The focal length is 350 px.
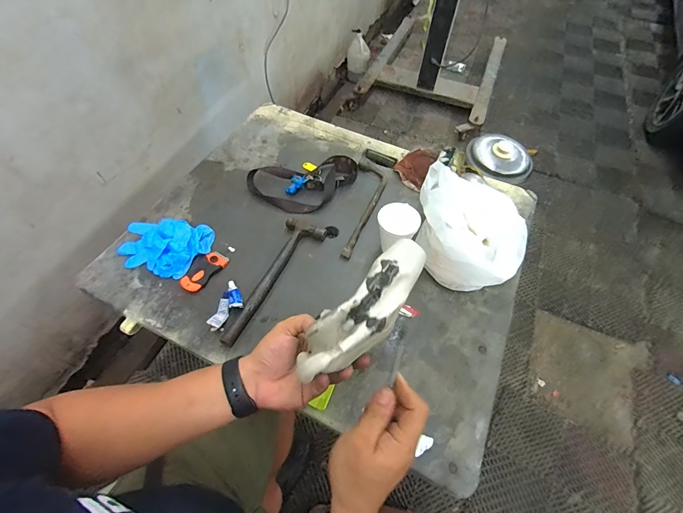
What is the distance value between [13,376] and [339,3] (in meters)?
2.31

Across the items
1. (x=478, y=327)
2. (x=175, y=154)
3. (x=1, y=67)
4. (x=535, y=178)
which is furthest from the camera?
(x=535, y=178)

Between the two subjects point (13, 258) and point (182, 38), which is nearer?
point (13, 258)

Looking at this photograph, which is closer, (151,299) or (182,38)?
(151,299)

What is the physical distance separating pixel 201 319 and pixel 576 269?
1.51 meters

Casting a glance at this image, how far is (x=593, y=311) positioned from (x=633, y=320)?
0.522 feet

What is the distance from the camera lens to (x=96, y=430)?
36.7 centimetres

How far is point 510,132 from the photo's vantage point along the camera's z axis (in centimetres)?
207.1

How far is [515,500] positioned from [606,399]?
1.609 feet

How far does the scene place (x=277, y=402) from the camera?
0.40 m

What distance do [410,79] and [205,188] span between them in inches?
71.98

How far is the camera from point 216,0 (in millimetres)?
1147

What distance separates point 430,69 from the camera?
6.495 feet

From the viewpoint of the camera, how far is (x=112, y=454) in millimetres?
377

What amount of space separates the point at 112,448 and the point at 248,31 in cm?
149.3

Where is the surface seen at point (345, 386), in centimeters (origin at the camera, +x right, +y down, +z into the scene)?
(0.6, 20.8, 55.4)

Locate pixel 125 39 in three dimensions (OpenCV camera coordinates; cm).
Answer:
(-56.9, -57.3, 91.1)

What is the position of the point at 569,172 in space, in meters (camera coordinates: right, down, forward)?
(1.214, -0.447, 1.841)

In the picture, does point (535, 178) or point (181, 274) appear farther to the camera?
point (535, 178)

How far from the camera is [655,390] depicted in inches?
47.23

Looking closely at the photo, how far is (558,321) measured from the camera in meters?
1.32

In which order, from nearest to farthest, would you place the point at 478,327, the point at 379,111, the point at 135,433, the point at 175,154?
1. the point at 135,433
2. the point at 478,327
3. the point at 175,154
4. the point at 379,111

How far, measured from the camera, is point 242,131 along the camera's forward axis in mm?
916
